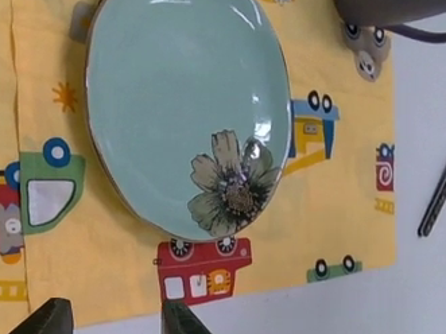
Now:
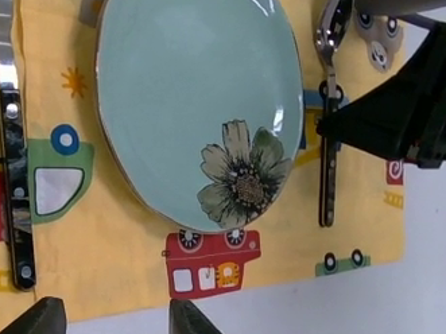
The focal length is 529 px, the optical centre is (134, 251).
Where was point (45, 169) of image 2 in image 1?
[37, 181]
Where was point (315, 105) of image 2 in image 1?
[304, 115]
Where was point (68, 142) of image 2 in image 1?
[59, 154]
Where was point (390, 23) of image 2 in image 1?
[377, 33]
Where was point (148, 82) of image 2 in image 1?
[138, 95]
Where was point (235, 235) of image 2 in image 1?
[226, 242]
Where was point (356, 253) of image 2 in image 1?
[347, 259]
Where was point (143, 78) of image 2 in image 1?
[133, 92]
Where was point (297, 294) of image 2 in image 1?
[288, 300]
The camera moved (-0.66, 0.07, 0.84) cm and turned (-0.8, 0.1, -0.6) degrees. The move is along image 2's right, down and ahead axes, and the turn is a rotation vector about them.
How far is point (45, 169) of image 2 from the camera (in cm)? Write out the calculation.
In image 1: (37, 181)
Lens distortion: small
Corrected for the turn = (37, 181) rotated by (0.8, -0.1, 0.6) degrees = (37, 172)
Parallax in x = 37 − 45 = -8 px, too small to triangulate
Depth ≈ 31.6 cm
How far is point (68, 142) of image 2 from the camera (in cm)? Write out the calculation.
In image 1: (59, 154)
Lens distortion: small
Corrected for the turn = (59, 154) rotated by (0.8, -0.1, 0.6) degrees = (59, 146)
Parallax in x = 59 − 68 = -9 px, too small to triangulate
Depth ≈ 32.2 cm
